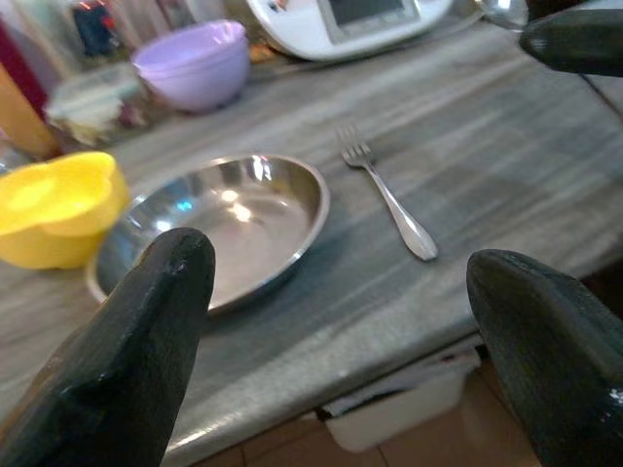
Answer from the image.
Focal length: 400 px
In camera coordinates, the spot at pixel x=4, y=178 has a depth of 0.320 m.
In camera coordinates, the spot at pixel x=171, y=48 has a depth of 0.529 m.
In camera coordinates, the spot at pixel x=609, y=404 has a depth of 0.057 m.
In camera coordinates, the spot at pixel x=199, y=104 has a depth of 0.489 m.
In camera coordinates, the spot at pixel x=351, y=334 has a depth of 0.209 m.
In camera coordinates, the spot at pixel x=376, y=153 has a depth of 0.340 m.
